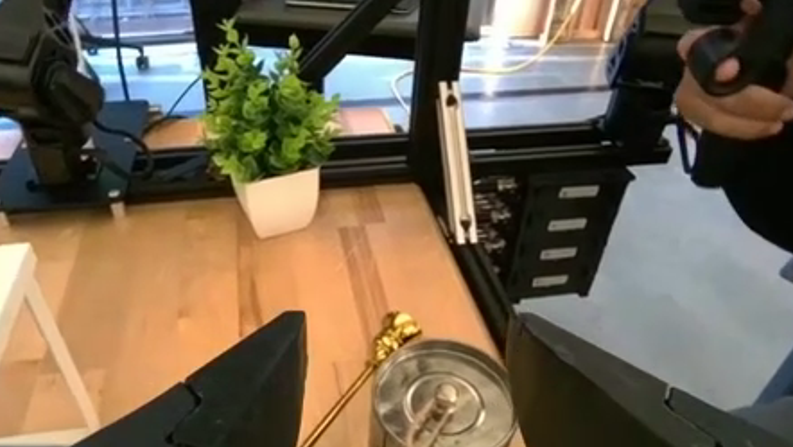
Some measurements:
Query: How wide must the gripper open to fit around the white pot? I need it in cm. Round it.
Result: Around 7 cm
